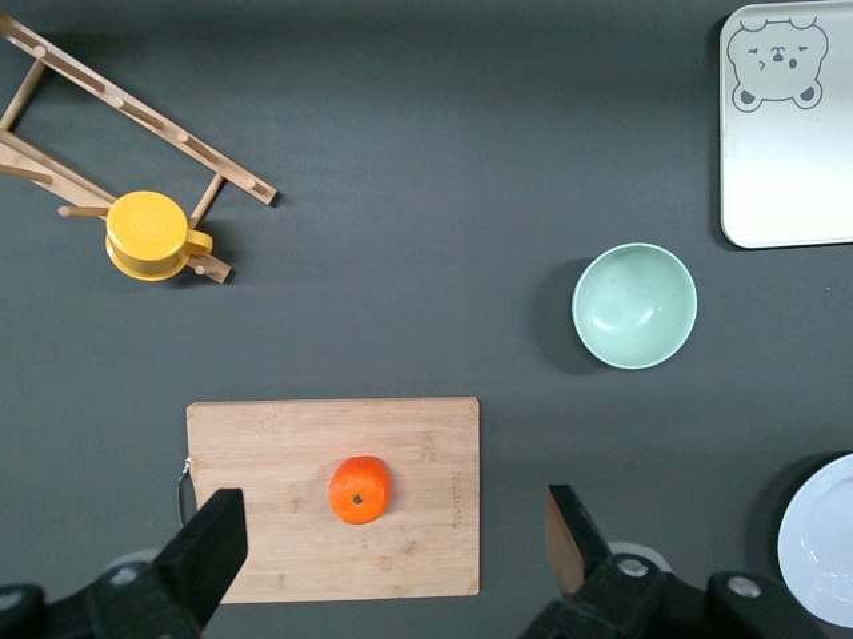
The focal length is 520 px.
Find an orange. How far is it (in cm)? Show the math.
Location: (361, 489)
Endpoints: (360, 457), (360, 523)
Apparent span = 523 - 457 = 66 px
Actual span ≈ 6.9 cm
Distance = focal length × actual span / apparent span = 520 × 6.9 / 66 = 54.4 cm
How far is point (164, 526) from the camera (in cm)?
60.0
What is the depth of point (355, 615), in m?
0.617
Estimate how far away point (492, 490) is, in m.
0.613
